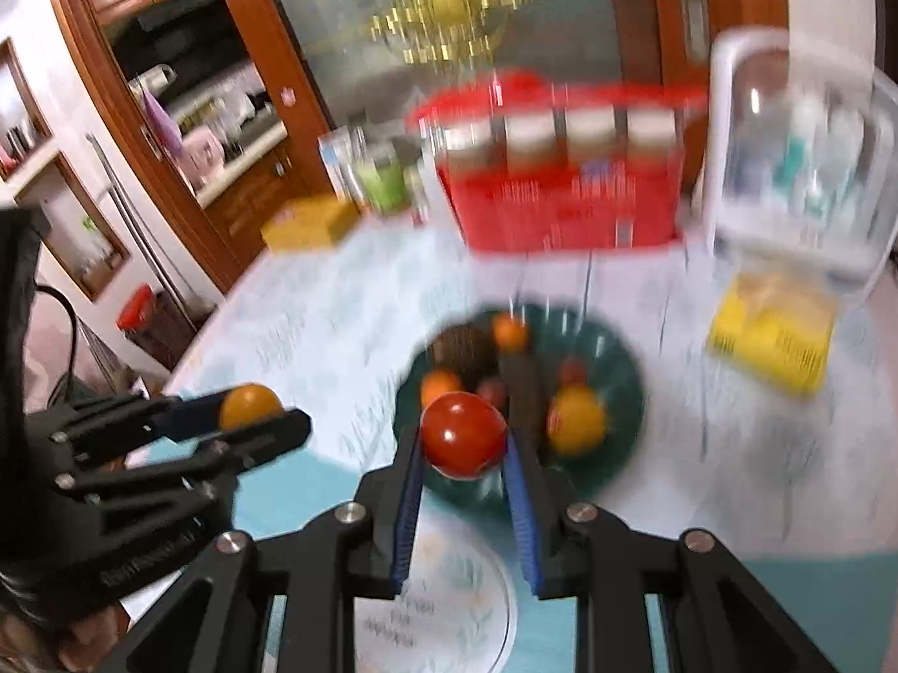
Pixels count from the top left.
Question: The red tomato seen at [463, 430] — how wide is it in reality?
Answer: About 2.6 cm across.

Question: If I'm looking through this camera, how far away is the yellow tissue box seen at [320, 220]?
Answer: The camera is 64.6 cm from the yellow tissue box seen at [320, 220].

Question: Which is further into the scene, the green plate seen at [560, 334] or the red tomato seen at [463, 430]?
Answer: The green plate, it's more distant.

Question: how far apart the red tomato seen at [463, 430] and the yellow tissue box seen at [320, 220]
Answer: 63.5 cm or so.

